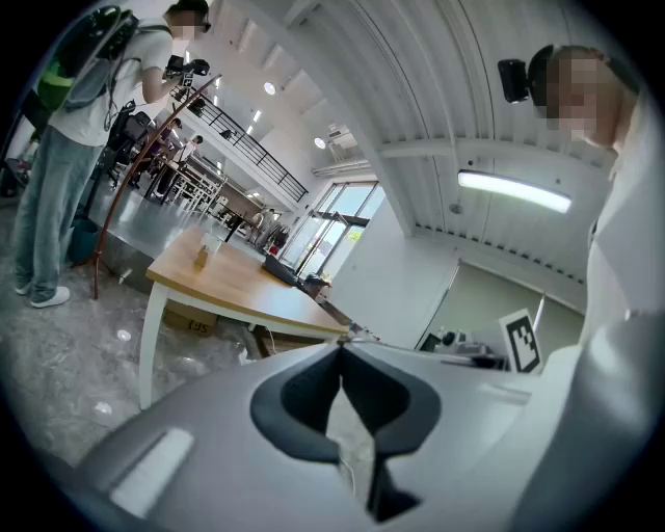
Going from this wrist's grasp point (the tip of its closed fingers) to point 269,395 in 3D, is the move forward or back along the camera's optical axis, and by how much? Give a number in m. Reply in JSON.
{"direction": "back", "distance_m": 0.060}

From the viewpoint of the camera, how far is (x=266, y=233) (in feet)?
18.812

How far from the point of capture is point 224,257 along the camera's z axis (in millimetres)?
807

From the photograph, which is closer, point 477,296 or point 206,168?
point 477,296

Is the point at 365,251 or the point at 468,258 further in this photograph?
the point at 365,251

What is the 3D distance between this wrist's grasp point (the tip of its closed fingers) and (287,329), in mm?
601

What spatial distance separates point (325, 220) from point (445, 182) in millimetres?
4588

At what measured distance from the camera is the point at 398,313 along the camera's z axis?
2.742 meters

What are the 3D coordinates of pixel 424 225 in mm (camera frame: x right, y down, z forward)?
(1889, -851, 3053)

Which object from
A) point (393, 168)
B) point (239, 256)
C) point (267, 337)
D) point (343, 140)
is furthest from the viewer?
point (343, 140)

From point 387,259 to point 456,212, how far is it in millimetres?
1851

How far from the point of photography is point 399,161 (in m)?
1.960

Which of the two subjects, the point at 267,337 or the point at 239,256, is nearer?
the point at 239,256

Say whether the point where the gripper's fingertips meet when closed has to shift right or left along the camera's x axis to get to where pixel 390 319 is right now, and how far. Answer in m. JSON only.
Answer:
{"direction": "right", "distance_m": 1.003}

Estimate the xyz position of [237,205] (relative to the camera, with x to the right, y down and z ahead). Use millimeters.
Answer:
(-3943, -2418, 5434)

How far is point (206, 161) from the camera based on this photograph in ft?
13.055

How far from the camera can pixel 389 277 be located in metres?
3.164

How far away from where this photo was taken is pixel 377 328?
281.0 cm

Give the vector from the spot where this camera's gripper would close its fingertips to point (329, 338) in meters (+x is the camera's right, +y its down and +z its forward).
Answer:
(-0.043, 0.355, 0.723)

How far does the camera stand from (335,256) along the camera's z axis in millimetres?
4857

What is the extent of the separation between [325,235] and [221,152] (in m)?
4.867

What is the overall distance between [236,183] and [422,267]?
267.68 inches

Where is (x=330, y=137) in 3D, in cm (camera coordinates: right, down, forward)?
(-17.8, -429.9, 440.0)

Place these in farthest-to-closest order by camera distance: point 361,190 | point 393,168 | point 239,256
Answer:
1. point 361,190
2. point 393,168
3. point 239,256

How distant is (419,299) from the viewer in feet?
8.715

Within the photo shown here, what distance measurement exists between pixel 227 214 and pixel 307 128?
4.619 m

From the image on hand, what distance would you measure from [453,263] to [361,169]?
459.2 cm
